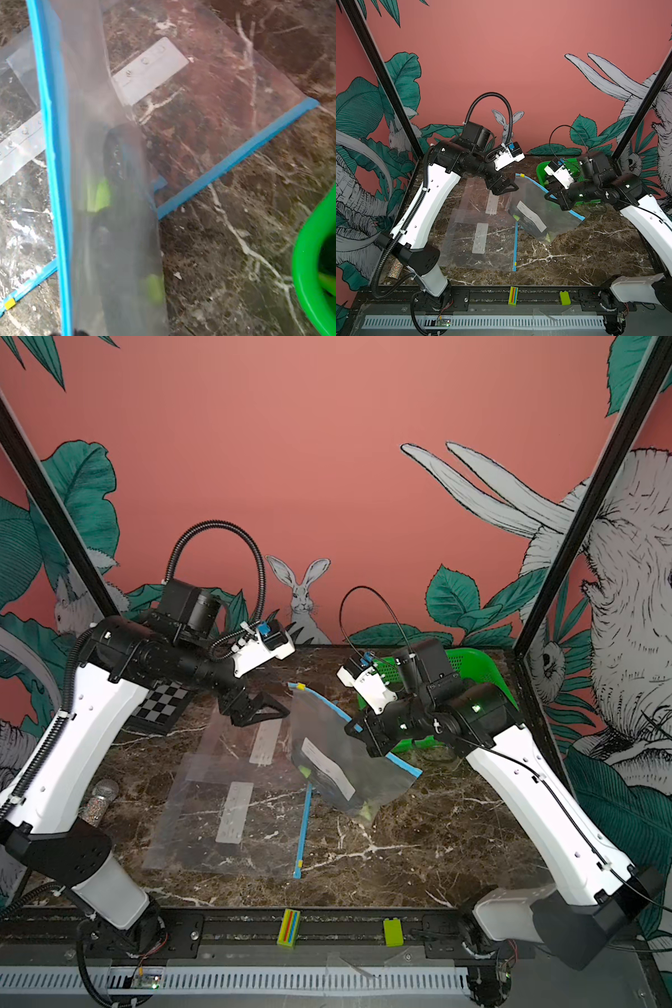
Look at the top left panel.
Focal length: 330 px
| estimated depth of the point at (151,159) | 43.5 centimetres |
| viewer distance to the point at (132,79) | 46.6 centimetres |
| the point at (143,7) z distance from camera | 49.8 centimetres |
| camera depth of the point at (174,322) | 38.7 centimetres |
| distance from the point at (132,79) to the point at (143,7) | 11.1 centimetres |
